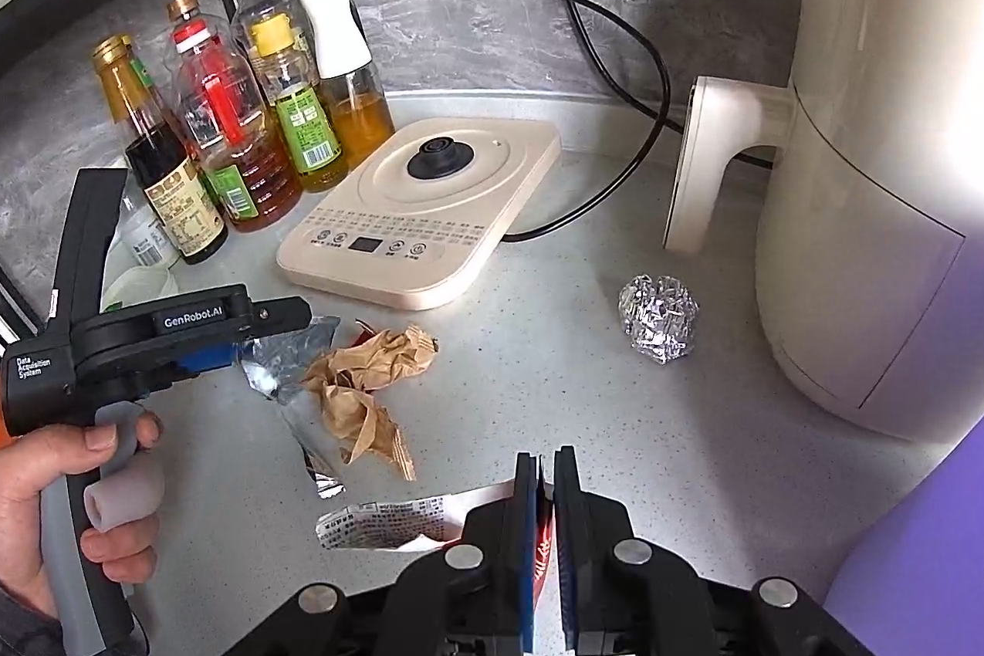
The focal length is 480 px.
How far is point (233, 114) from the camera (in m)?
0.31
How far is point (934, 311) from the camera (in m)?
0.14
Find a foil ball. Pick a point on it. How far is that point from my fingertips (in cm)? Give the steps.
Where the fingertips would meet: at (542, 471), depth ≈ 12.9 cm
Foil ball: at (656, 308), depth ≈ 23.3 cm
Ahead = object depth − fingertip depth = 23.3 − 12.9 = 10.4 cm
Right of the fingertips ≈ 5.8 cm
Down from the fingertips ≈ -5.3 cm
Total distance = √(ahead² + right² + down²) = √(10.4² + 5.8² + (-5.3)²) = 13.0 cm
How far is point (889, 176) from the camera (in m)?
0.12
